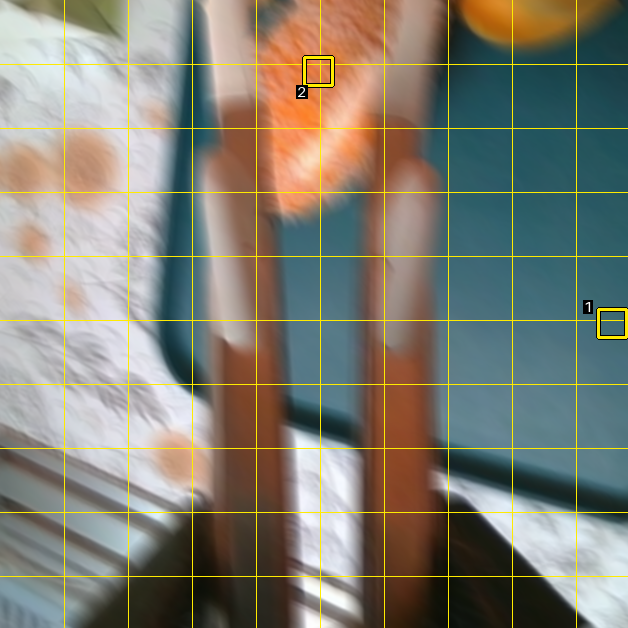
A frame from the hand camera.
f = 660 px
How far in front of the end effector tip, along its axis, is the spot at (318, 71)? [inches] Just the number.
6.6
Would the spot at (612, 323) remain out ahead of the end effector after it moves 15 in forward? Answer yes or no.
No
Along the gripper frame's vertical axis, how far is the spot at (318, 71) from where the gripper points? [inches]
1.7 up
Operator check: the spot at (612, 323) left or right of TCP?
right
